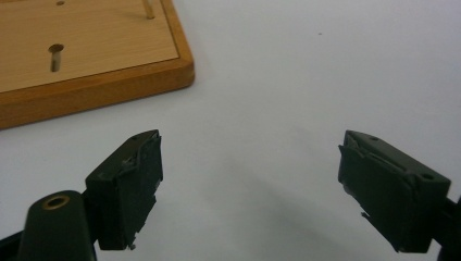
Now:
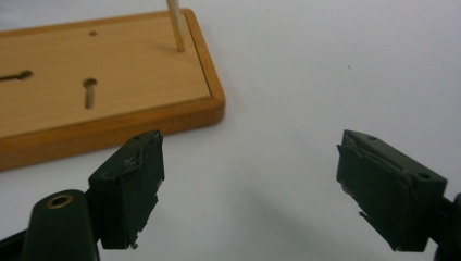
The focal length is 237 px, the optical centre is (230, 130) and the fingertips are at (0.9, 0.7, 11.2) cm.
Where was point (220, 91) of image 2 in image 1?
[188, 53]
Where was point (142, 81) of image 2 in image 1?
[110, 45]
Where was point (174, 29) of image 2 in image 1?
out of view
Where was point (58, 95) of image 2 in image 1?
[22, 59]
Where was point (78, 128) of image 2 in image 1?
[44, 90]
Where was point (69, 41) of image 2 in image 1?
[34, 10]
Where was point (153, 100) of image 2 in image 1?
[121, 62]
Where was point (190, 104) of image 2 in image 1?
[159, 65]
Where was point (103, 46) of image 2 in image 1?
[71, 14]
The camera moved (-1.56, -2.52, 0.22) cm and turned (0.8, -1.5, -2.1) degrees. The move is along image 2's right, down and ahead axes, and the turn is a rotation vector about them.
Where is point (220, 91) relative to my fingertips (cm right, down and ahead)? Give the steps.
In image 1: (188, 53)
Lens distortion: small
Without the rotation = (188, 53) rotated by (-0.8, 1.5, 2.1) degrees = (197, 56)
Parallax in y = 56 - 91 = -35 px
Pixels from centre = 56 - 130 = -74 px
Depth = (focal length * move down - pixels from centre * move ahead) / parallax = (237 * (-2.52) - (-74) * 0.22) / (-35) = (-597.24 - (-16.28)) / (-35) = -580.96 / (-35) = 16.6 cm
Right of the camera = (x - centre x) * depth / focal length = (220 - 230) * 16.6 / 237 = -0.7 cm
Down from the camera = (y - centre y) * depth / focal length = (91 - 130) * 16.6 / 237 = -2.7 cm
Offset = (right, down, depth) - fingertips = (-0.7, -2.7, 16.6) - (0.9, 0.7, 11.2) = (-1.6, -3.4, 5.4) cm
Between the fingers? no
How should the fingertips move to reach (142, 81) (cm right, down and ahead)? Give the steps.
In image 1: (110, 45)
Lens distortion: small
Without the rotation = (110, 45) rotated by (-0.8, 1.5, 2.1) degrees = (121, 46)
Parallax in y = 46 - 81 = -35 px
Pixels from centre = 46 - 130 = -84 px
Depth = (focal length * move down - pixels from centre * move ahead) / parallax = (237 * (-2.52) - (-84) * 0.22) / (-35) = (-597.24 - (-18.48)) / (-35) = -578.76 / (-35) = 16.5 cm
Right of the camera = (x - centre x) * depth / focal length = (142 - 230) * 16.5 / 237 = -6.1 cm
Down from the camera = (y - centre y) * depth / focal length = (81 - 130) * 16.5 / 237 = -3.4 cm
Offset = (right, down, depth) - fingertips = (-6.1, -3.4, 16.5) - (0.9, 0.7, 11.2) = (-7.0, -4.1, 5.3) cm
Between the fingers? no
